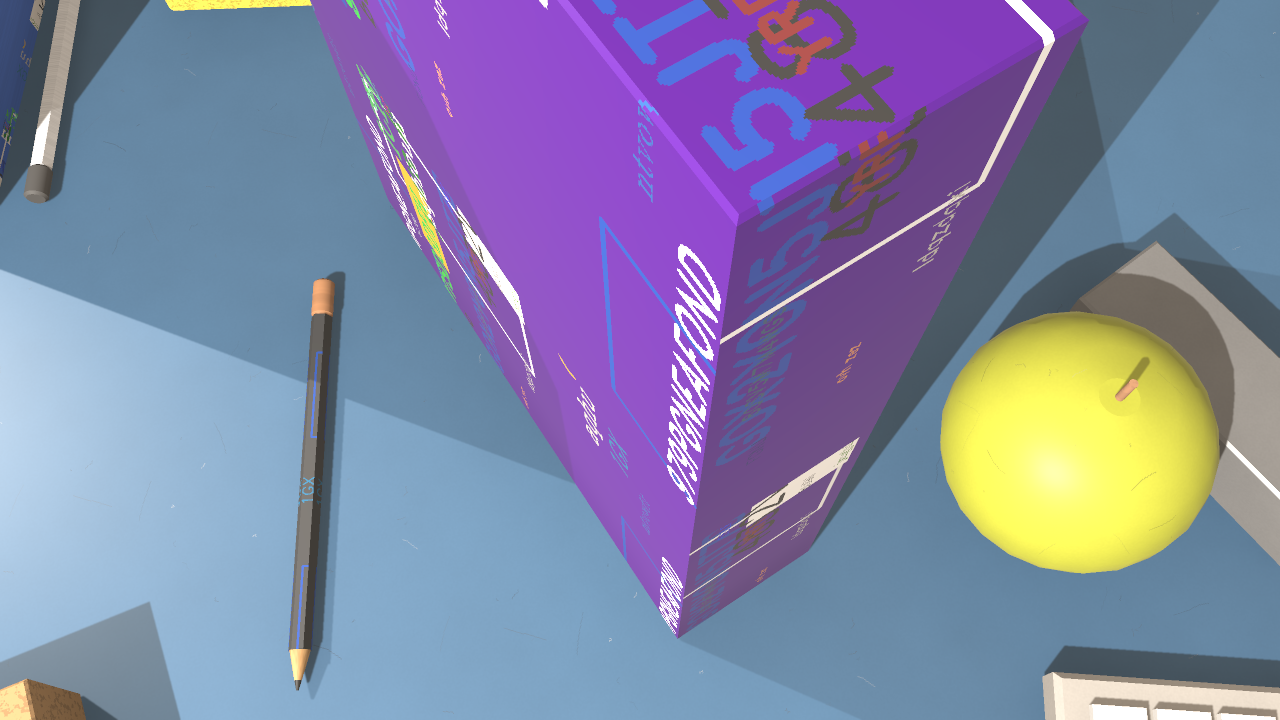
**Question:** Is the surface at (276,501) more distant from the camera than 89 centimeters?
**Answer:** No.

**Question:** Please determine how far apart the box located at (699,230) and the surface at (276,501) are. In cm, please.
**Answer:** 28.7 centimeters.

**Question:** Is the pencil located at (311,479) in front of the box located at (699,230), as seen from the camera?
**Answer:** No.

